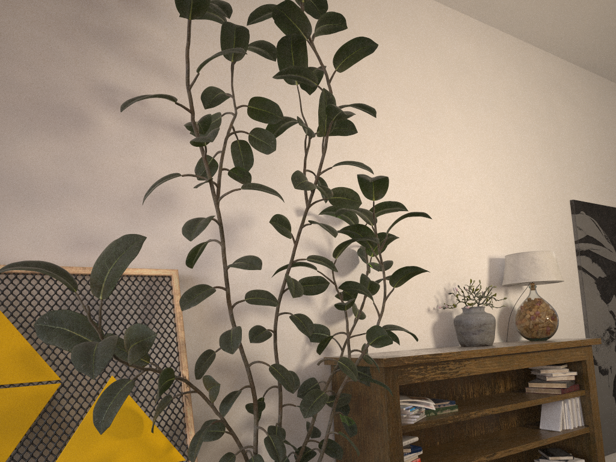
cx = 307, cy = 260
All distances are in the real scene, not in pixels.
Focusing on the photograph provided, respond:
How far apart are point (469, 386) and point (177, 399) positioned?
1956 mm

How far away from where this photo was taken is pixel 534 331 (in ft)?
11.3

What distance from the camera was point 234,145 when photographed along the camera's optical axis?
210cm

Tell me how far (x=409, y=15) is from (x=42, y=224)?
2.70m

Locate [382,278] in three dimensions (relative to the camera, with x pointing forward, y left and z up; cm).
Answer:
(285, -40, -10)

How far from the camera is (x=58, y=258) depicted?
2107 millimetres

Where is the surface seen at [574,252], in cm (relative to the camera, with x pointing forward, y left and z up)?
(432, -217, 6)

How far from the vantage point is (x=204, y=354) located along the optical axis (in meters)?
1.94

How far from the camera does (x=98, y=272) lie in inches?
63.3

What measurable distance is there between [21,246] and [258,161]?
3.83ft

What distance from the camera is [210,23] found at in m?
2.65

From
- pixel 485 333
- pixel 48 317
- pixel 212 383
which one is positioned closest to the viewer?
pixel 48 317

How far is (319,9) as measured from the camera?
248cm

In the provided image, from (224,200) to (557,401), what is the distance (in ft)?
8.03

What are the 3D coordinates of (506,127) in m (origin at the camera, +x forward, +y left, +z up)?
(4.01, -1.50, 1.00)

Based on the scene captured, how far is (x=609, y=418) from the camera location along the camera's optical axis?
4218 millimetres

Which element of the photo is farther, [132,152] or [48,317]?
[132,152]

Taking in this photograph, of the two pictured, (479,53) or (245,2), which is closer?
(245,2)

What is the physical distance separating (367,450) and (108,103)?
196cm

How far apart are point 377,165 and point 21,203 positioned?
1.92 m

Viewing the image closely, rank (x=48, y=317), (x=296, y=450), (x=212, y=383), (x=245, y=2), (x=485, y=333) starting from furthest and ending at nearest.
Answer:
(x=485, y=333), (x=245, y=2), (x=296, y=450), (x=212, y=383), (x=48, y=317)

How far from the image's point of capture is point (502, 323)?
3659mm

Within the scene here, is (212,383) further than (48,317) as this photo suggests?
Yes
